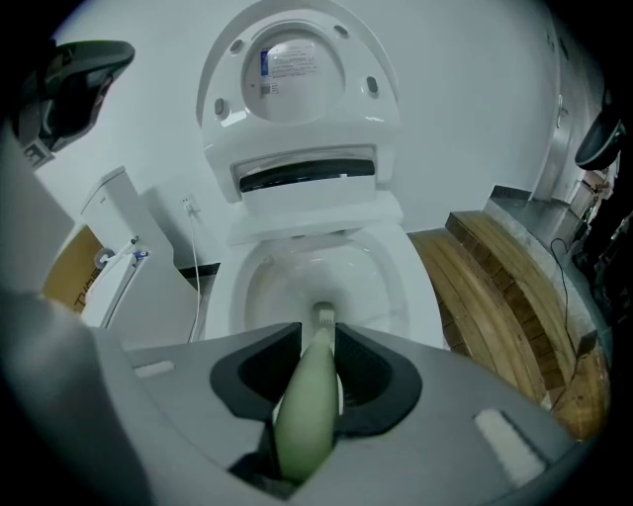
Of the surface at (194,327) and the toilet bowl at pixel (420,306), the camera is closer to the toilet bowl at pixel (420,306).
Along the camera's viewing axis, the surface at (182,208) is 48 centimetres out.
The image puts the surface at (375,305) at a depth of 31 centimetres.
